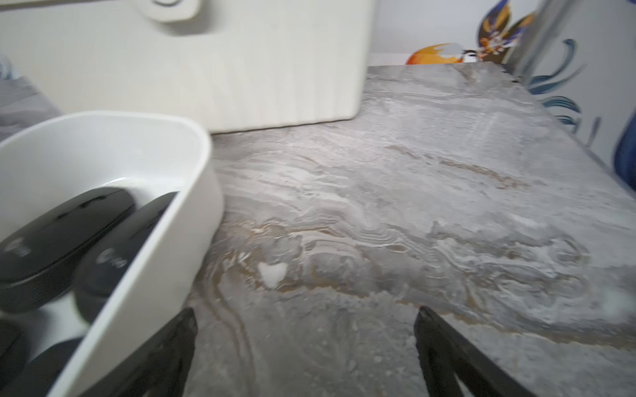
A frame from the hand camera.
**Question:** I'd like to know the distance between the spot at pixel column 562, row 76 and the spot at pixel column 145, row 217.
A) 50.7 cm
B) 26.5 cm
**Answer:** A

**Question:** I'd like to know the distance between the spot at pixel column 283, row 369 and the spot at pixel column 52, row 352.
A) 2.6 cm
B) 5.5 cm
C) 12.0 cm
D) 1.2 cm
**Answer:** C

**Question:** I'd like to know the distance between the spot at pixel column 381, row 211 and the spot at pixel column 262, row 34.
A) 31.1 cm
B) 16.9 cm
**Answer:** B

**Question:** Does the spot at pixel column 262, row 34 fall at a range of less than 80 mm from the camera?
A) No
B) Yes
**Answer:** A

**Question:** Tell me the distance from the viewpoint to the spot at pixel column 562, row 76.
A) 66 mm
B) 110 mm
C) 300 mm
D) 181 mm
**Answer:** C

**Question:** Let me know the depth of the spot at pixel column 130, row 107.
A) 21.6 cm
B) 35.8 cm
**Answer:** A

